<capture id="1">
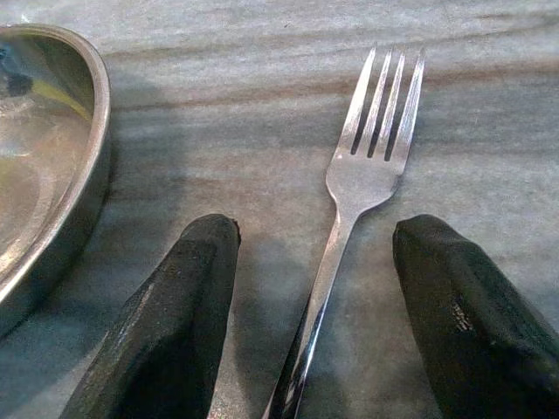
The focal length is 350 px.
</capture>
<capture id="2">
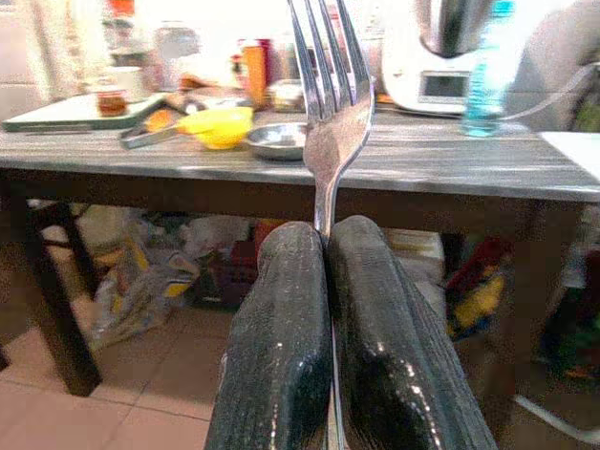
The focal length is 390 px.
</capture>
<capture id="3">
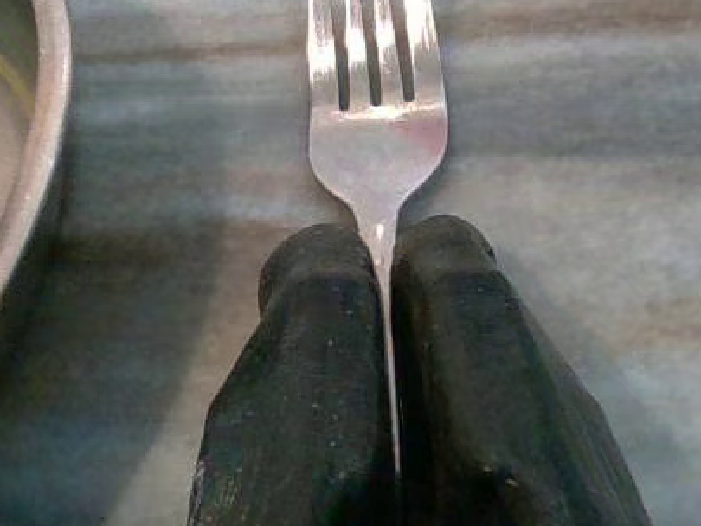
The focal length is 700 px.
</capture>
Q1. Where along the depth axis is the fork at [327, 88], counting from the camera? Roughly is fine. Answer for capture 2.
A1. 13 centimeters.

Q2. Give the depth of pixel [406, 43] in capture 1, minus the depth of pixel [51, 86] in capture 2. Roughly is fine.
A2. -112 centimeters.

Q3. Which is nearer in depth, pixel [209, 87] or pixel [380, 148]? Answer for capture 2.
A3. Pixel [380, 148].

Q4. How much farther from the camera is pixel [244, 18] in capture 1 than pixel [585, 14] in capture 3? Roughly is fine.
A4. 4 centimeters.

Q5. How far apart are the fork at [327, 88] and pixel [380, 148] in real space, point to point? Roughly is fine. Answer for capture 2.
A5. 56 centimeters.

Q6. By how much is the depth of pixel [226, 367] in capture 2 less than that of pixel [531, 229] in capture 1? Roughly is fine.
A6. 4 centimeters.

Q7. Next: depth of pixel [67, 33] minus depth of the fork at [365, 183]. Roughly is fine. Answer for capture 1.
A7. 2 centimeters.

